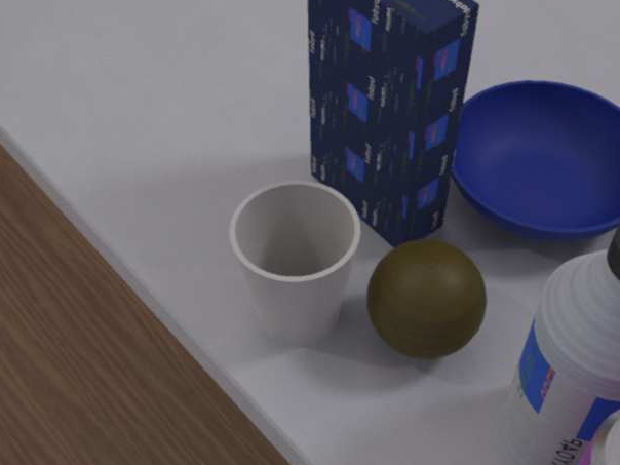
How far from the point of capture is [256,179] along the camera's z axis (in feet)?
1.907

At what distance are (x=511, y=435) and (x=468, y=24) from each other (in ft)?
0.701

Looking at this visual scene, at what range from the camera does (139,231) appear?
0.554 meters

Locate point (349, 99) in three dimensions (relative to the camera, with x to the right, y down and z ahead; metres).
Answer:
(0.023, -0.077, 0.490)

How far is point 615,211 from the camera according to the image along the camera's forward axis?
21.23 inches

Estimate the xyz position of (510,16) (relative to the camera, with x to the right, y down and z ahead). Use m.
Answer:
(0.165, -0.178, 0.692)

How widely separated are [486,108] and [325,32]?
0.525 ft

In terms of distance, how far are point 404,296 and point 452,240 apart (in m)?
0.111

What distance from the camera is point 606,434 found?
0.316 m

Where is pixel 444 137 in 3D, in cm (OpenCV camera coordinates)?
(7.7, -5.4, 47.9)

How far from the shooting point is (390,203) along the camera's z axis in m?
0.515

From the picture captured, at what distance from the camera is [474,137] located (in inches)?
22.89

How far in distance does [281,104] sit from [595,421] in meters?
0.342

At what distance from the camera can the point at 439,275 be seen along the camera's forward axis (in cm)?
44.6

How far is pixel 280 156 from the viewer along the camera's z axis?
59.4 cm

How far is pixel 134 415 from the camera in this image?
1316 mm
